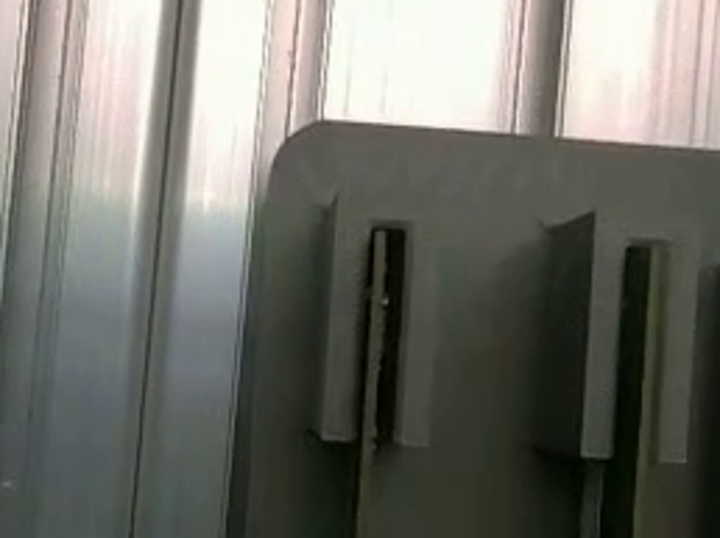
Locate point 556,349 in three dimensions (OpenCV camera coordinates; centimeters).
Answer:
(3.0, 1.3, 16.9)

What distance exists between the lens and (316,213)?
17.6 centimetres

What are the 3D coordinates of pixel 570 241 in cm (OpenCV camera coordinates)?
(3.1, -0.4, 16.7)

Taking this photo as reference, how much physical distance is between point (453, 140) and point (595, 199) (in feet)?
0.081

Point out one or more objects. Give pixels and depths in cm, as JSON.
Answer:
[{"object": "grey holder", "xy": [481, 224], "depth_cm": 17.8}, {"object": "ram", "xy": [361, 533], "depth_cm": 15.4}]

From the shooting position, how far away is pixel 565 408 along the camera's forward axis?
0.162 m

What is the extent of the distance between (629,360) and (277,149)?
0.217ft

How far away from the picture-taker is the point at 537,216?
179 millimetres

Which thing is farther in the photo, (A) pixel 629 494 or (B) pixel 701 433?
(B) pixel 701 433

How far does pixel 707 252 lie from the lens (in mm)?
181

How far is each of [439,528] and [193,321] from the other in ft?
0.168

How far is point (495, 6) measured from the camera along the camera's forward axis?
0.188m

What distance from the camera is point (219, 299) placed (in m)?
0.178

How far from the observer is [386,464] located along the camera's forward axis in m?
0.173

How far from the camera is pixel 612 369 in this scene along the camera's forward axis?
155 millimetres

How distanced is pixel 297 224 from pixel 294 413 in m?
0.030

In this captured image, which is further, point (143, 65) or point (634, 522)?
point (143, 65)
